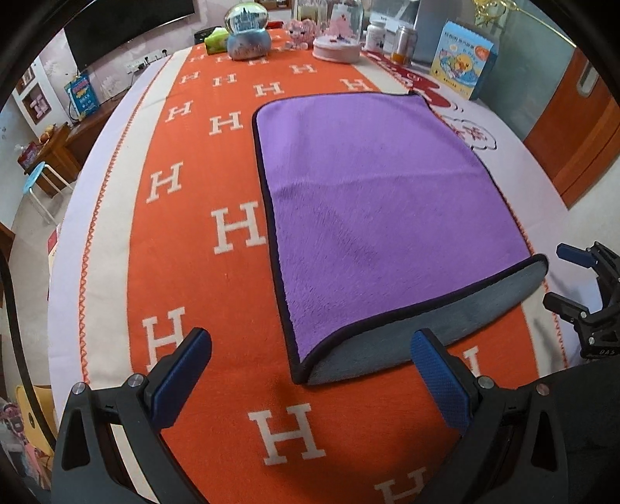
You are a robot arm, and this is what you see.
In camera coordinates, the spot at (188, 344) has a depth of 0.091 metres.
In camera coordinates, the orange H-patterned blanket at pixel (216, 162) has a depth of 0.238 metres.
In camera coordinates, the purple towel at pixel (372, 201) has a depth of 0.213 metres.
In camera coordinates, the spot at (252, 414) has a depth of 0.144 metres.
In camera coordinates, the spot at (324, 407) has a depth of 0.149 metres.
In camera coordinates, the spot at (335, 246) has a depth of 0.193 metres.
